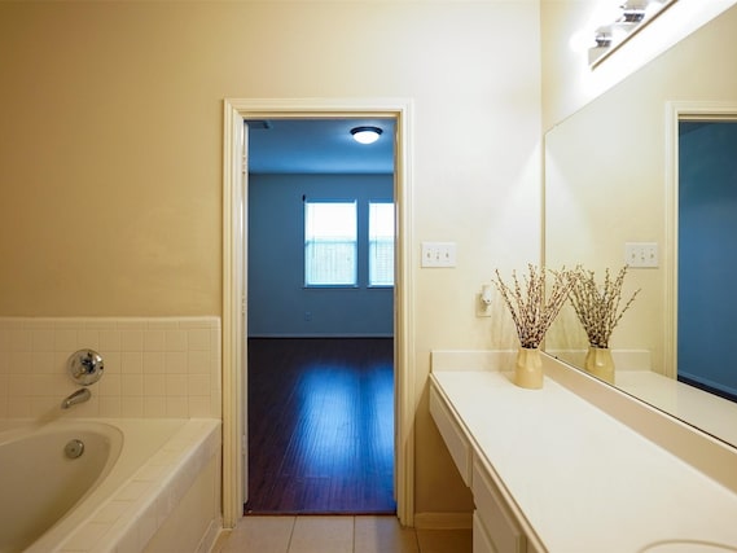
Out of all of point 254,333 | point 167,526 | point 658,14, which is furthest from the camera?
point 254,333

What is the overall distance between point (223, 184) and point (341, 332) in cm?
436

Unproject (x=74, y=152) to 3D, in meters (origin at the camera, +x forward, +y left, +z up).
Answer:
(1.72, 1.33, 0.57)

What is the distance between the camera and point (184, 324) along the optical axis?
1.71 m

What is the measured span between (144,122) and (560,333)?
2092 mm

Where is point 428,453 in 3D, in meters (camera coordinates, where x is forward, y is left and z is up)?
(1.68, -0.28, -0.83)

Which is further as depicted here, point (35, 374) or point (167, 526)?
point (35, 374)

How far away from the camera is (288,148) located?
14.5 ft

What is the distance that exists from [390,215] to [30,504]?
5.01 m

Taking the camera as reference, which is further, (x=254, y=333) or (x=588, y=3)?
(x=254, y=333)

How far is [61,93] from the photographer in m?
1.73

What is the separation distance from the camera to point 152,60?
5.62 feet

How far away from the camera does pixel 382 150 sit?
177 inches

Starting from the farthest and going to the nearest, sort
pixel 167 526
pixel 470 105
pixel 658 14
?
pixel 470 105 → pixel 167 526 → pixel 658 14

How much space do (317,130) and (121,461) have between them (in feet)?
10.7

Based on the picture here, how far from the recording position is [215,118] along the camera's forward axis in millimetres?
1701

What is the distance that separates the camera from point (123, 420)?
5.57ft

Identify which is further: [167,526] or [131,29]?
[131,29]

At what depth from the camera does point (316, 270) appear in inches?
232

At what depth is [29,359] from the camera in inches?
68.3

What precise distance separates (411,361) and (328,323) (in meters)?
4.27

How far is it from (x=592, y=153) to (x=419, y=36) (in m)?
0.94

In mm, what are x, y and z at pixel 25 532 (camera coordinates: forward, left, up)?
(1460, 1309, -982)
